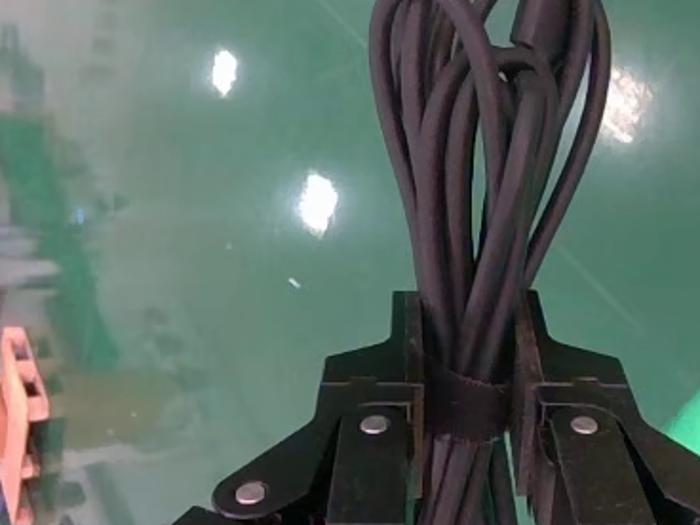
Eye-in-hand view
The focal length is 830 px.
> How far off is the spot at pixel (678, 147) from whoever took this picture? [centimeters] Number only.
46.2
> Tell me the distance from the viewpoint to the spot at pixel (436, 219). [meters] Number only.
0.148
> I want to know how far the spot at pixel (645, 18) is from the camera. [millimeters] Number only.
475
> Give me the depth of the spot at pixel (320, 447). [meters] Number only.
0.119
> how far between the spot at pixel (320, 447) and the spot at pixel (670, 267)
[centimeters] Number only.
40.1
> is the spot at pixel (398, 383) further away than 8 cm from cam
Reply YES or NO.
YES
